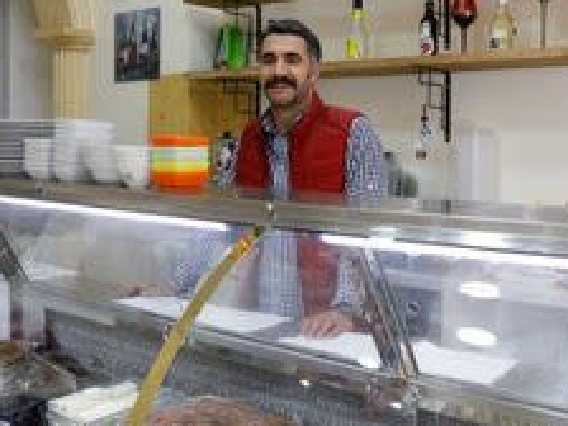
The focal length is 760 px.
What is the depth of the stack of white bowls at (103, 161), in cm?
185.4
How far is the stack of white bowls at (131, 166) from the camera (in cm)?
175.3
